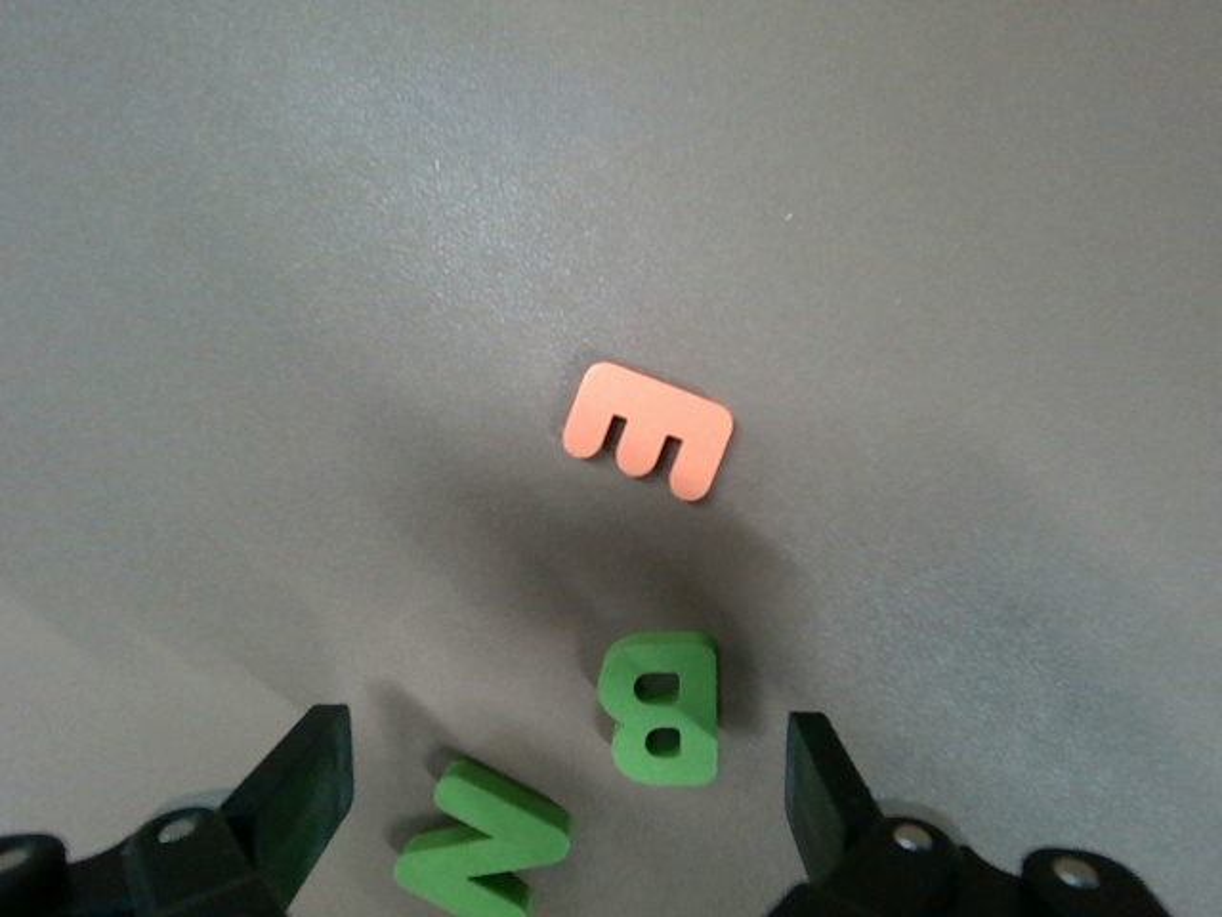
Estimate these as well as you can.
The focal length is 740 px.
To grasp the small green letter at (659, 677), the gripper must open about 2.4 centimeters.
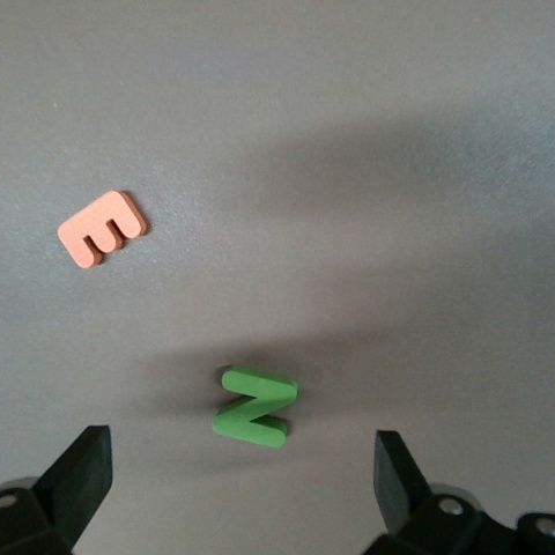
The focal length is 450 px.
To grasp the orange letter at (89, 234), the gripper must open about 2.0 centimeters.
